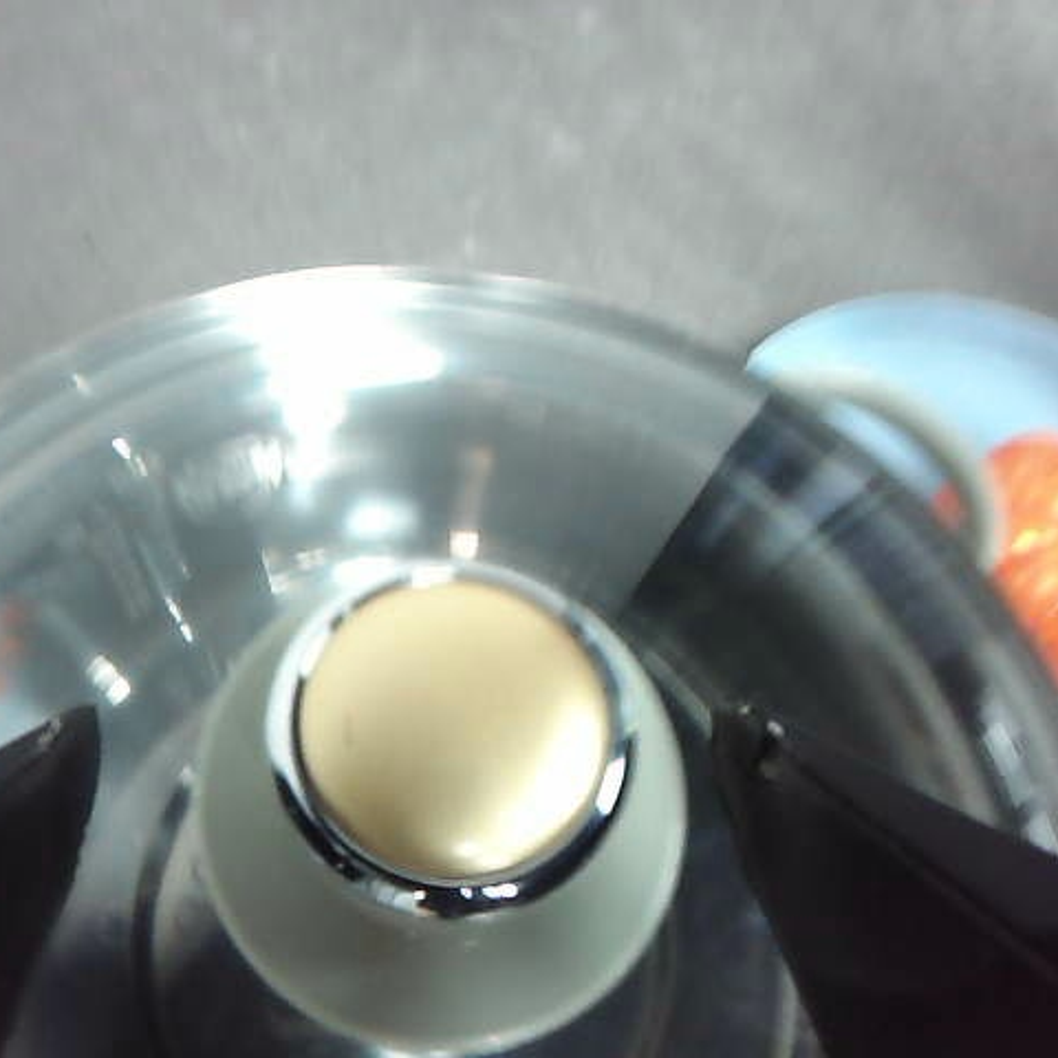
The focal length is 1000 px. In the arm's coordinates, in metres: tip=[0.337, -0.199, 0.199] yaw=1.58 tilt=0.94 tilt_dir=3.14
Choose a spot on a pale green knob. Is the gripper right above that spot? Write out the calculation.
Pale green knob: pixel (455, 748)
Going straight down, the gripper lands at: (410, 732)
Error right in the image ≈ 0.005 m
Error up in the image ≈ -0.006 m
Image right, in the arm's axes = (cos(yaw), sin(yaw)) = (cos(1.58), sin(1.58)) = (-0.009, 1.000)
Image up, in the arm's axes = (-sin(yaw), cos(yaw)) = (-1.000, -0.009)
Move = error right × image right + error up × image up = 0.005 × (-0.009, 1.000) + (-0.006) × (-1.000, -0.009) = (0.006, 0.005) m
New position = tip + move = (0.337, -0.199) + (0.006, 0.005) = (0.343, -0.194) m
Distance to move = √(0.006² + 0.005²) = 0.008 m
Lined up (within 0.02 m)? 0.008 < 0.02, so yes
